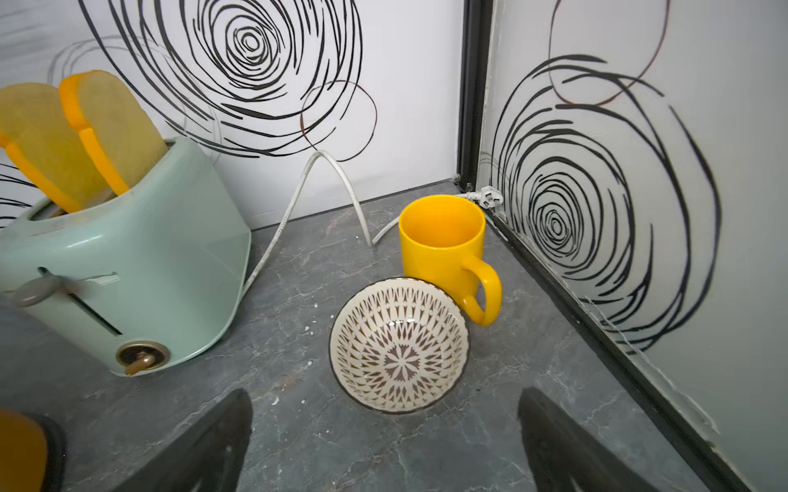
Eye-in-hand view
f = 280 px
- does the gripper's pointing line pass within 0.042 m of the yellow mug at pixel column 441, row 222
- no
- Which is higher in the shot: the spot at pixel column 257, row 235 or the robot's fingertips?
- the spot at pixel column 257, row 235
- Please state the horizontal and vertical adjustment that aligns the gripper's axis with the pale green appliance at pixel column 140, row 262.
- 0.203 m to the left / 0.025 m down
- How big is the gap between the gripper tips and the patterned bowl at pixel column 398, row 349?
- 0.174 m
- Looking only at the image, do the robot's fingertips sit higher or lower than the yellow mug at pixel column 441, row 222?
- lower
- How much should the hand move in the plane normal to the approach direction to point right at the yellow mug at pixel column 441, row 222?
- 0.057 m to the right / 0.024 m down
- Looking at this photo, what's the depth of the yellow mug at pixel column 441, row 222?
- 0.293 m
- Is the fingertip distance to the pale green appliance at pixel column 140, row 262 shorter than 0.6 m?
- yes
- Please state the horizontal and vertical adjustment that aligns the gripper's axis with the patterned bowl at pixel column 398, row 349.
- 0.010 m to the right / 0.113 m down
